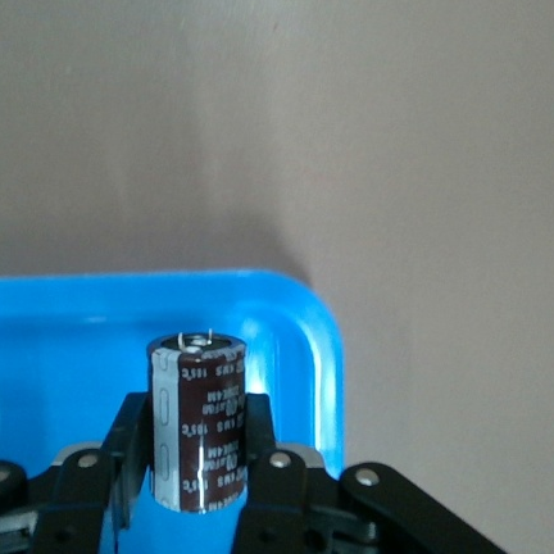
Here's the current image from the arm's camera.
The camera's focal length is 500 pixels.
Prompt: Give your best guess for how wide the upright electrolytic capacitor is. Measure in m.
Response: Around 0.026 m, I'd say.

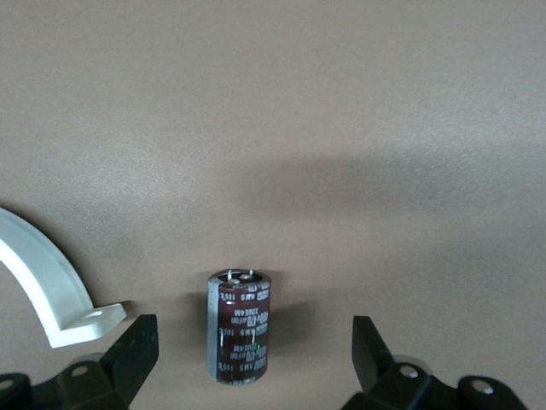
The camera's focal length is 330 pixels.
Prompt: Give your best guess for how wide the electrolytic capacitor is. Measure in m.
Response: Around 0.028 m, I'd say.

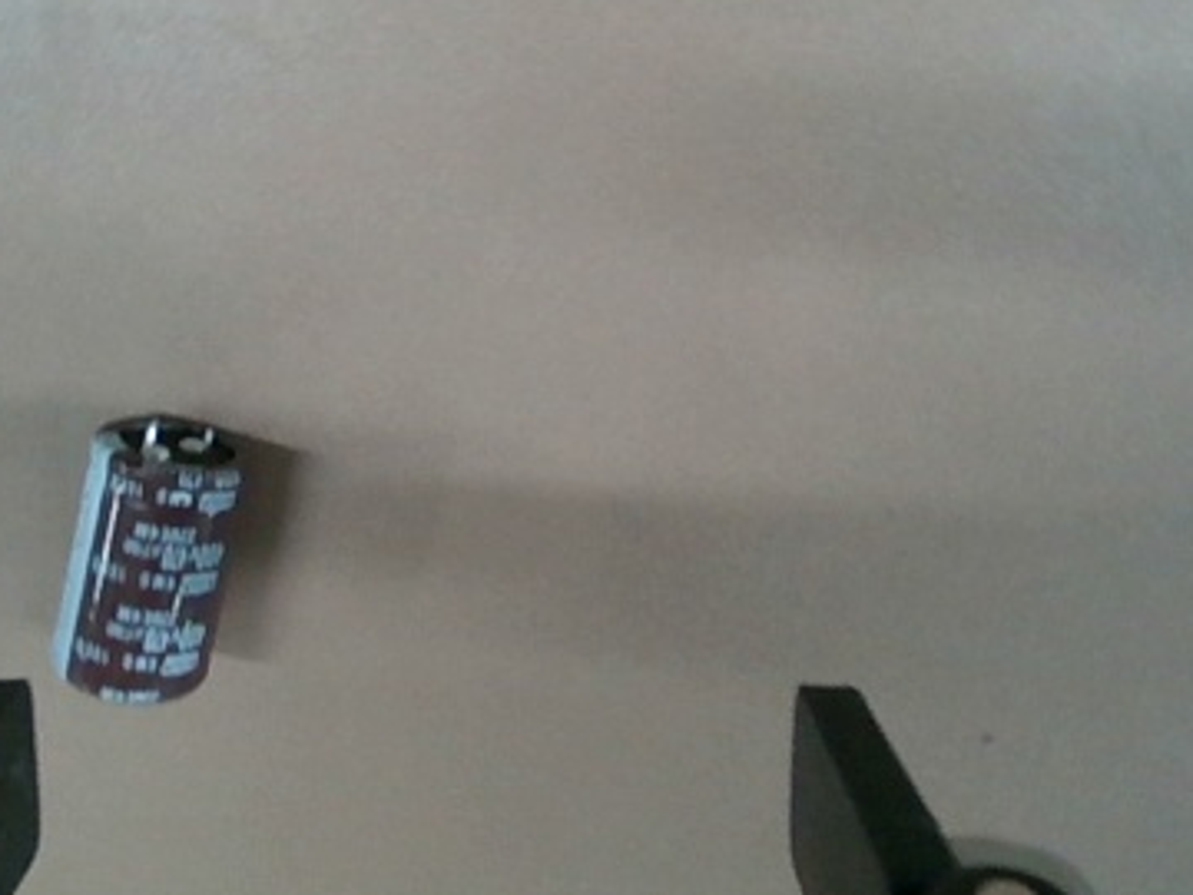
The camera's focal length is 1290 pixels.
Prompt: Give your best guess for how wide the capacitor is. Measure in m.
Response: Around 0.027 m, I'd say.

